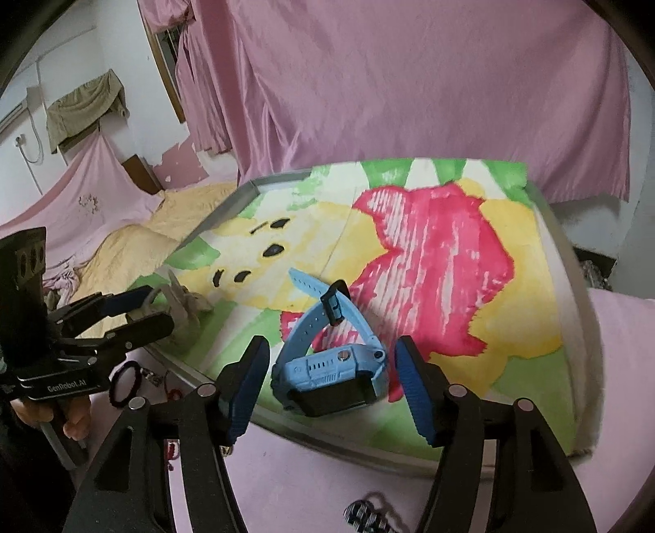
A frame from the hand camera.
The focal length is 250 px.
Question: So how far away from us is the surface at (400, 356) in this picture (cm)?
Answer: about 10 cm

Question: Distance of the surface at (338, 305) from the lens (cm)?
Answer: about 15 cm

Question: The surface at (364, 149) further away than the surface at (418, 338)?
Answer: yep

